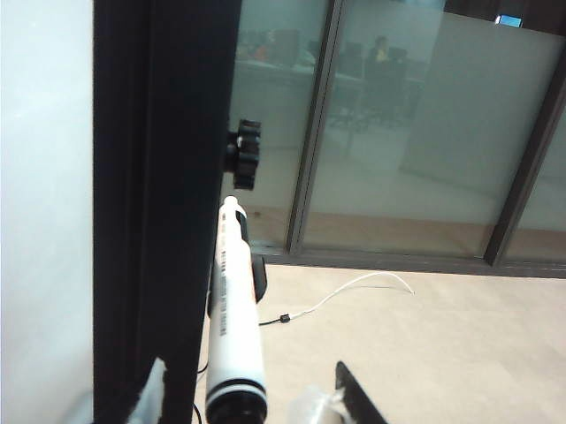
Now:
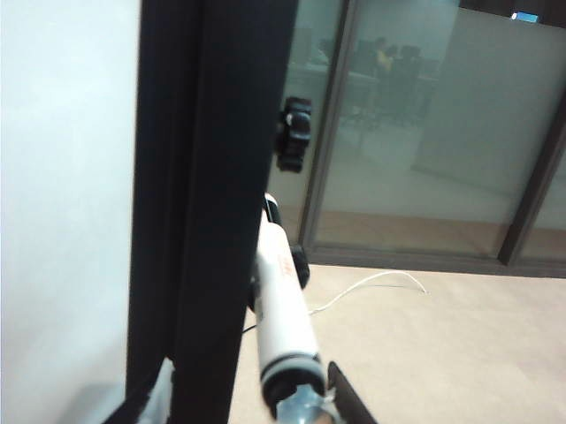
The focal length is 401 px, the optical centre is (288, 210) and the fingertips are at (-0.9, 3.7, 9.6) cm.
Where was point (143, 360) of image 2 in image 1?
[108, 370]
